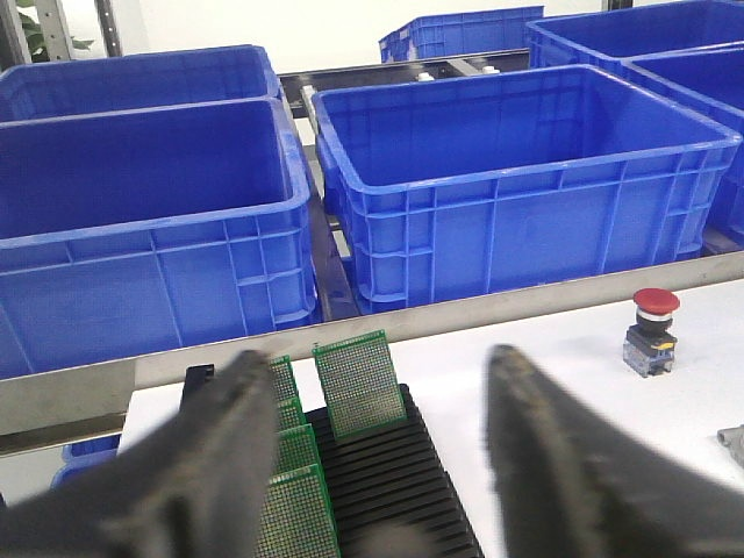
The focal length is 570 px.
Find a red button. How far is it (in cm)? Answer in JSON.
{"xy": [655, 301], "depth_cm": 51.2}
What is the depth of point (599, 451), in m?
0.078
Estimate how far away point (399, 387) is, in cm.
45.2
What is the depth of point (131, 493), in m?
0.069
